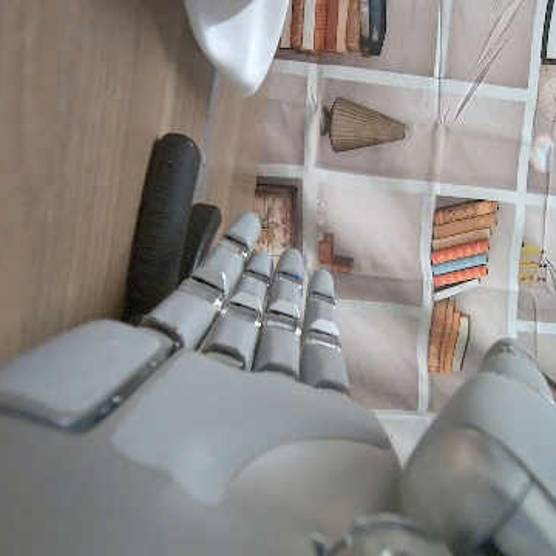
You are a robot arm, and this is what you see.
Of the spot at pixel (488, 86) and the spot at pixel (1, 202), the spot at pixel (1, 202) is lower.
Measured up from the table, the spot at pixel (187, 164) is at 19 mm.
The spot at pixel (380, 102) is 169 mm above the table.
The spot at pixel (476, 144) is 333 mm above the table.
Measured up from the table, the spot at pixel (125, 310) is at 0 mm.
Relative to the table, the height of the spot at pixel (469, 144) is 320 mm.
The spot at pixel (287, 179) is 46 mm above the table.
